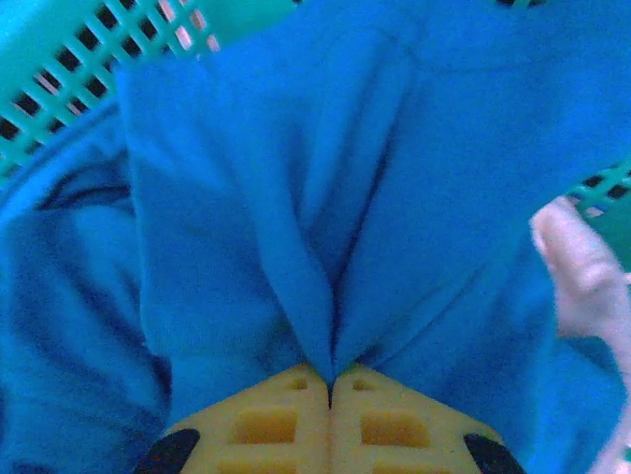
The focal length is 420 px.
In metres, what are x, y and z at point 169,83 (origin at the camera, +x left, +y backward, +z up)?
(0.048, -0.138, 0.051)

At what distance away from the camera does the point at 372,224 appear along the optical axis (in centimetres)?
11.4

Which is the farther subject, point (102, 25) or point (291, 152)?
point (102, 25)

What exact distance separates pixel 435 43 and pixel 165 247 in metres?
0.10

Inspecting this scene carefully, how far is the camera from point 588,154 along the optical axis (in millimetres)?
110

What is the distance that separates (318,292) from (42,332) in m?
0.08

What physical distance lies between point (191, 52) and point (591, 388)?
0.20m

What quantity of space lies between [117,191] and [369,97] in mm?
97

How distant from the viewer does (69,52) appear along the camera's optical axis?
0.499 ft

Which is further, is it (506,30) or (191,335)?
(506,30)

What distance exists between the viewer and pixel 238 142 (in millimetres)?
128

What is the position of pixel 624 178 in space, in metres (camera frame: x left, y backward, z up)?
(-0.124, -0.163, 0.023)

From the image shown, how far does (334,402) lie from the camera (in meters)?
0.07

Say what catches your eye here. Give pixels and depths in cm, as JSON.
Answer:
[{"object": "teal t-shirt", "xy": [335, 191], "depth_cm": 11.9}]

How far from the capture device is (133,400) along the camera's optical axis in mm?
118

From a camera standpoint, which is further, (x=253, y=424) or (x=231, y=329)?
(x=231, y=329)

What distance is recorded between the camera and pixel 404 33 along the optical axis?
128mm

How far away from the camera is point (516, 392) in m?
0.10
